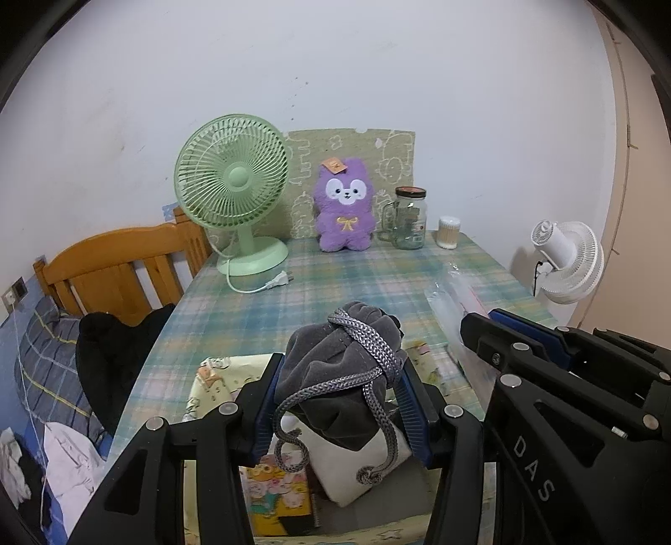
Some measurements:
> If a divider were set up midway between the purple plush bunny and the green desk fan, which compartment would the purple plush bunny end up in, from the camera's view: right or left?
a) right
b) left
a)
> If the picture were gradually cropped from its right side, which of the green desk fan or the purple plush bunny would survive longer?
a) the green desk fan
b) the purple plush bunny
a)
